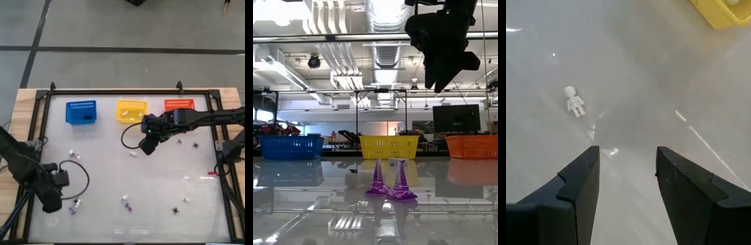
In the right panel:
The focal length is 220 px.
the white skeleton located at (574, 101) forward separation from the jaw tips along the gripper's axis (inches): 5
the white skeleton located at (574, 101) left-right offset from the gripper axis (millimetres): left by 52
